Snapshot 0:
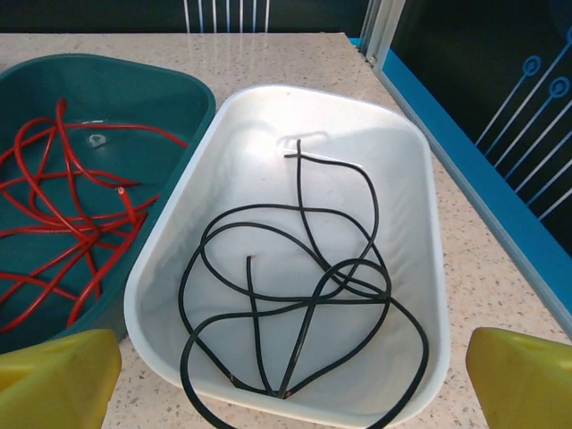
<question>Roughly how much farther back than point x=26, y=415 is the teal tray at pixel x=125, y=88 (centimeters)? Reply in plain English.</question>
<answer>The depth offset of the teal tray at pixel x=125, y=88 relative to point x=26, y=415 is 24.3 cm.</answer>
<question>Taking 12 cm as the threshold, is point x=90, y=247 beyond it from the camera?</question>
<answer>yes</answer>
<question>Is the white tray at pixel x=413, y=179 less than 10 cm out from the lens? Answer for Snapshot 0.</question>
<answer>no</answer>
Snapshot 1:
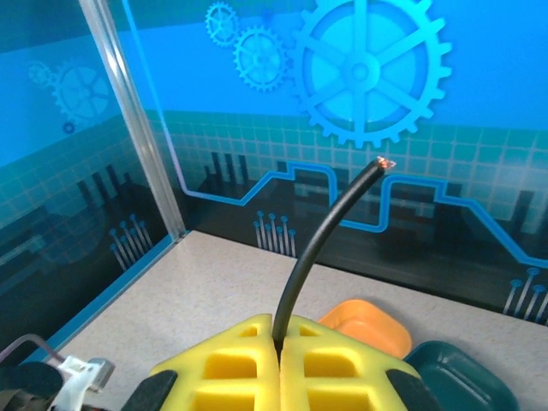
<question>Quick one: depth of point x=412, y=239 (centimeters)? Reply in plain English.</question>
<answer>In this image, the depth of point x=412, y=239 is roughly 72.3 cm.</answer>
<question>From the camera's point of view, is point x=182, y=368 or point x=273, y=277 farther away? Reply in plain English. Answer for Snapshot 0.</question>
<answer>Between point x=273, y=277 and point x=182, y=368, the object deeper in the scene is point x=273, y=277.</answer>
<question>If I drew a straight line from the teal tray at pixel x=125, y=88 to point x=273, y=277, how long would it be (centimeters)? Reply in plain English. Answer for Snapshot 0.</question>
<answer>The real-world distance between the teal tray at pixel x=125, y=88 and point x=273, y=277 is approximately 21.4 cm.</answer>
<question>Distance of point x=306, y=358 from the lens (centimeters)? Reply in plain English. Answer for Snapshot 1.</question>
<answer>Point x=306, y=358 sits 7.1 cm from the camera.</answer>
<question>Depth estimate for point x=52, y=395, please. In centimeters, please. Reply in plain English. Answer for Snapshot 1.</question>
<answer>From the lens, point x=52, y=395 is about 38.8 cm away.</answer>
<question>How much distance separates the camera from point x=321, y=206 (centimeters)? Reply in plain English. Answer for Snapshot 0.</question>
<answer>Point x=321, y=206 is at a depth of 30.0 cm.</answer>
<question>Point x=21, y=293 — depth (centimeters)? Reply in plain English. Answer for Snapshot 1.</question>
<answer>The camera depth at point x=21, y=293 is 74.1 cm.</answer>
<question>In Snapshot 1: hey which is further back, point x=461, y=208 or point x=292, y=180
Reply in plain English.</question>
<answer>Of point x=461, y=208 and point x=292, y=180, the camera is farther from point x=292, y=180.</answer>
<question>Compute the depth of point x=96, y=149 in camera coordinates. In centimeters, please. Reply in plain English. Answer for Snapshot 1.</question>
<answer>Along the camera's viewing axis, point x=96, y=149 is 83.9 cm out.</answer>
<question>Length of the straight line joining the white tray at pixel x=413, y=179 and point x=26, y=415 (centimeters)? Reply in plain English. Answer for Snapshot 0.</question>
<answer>The segment joining the white tray at pixel x=413, y=179 and point x=26, y=415 has a length of 24.6 cm.</answer>
